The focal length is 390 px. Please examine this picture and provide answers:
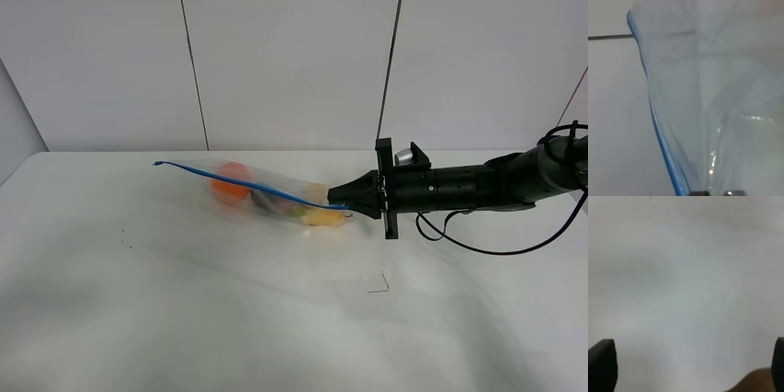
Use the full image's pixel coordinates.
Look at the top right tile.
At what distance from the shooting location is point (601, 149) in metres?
0.824

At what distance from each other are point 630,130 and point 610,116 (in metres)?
0.050

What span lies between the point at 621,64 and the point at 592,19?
91mm

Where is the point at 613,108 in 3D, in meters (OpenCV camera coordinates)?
(-0.143, 0.022, 0.781)

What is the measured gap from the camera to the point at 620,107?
0.781 meters

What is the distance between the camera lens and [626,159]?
0.843 metres

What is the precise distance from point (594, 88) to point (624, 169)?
202 millimetres

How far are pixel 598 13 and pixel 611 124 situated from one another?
0.222 m

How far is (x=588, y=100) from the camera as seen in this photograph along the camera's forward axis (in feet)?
2.523

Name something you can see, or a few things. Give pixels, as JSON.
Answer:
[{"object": "blue strip", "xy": [662, 150]}]

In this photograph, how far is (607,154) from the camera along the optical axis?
2.729ft

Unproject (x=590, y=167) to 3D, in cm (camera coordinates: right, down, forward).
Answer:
(-20.2, 15.0, 84.3)

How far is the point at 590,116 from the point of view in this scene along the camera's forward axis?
2.575ft

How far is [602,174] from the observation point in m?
0.856

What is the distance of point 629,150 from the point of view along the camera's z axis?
2.731ft
